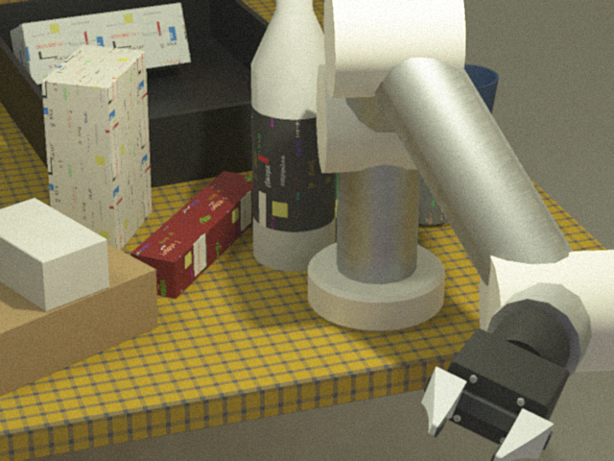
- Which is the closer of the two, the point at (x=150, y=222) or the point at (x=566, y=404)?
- the point at (x=150, y=222)
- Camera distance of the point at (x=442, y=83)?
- 1.28 meters
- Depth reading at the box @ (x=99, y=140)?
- 1.53 meters
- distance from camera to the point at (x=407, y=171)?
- 1.42 meters
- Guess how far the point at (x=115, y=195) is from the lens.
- 1.55 meters
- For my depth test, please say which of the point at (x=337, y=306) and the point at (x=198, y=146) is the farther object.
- the point at (x=198, y=146)
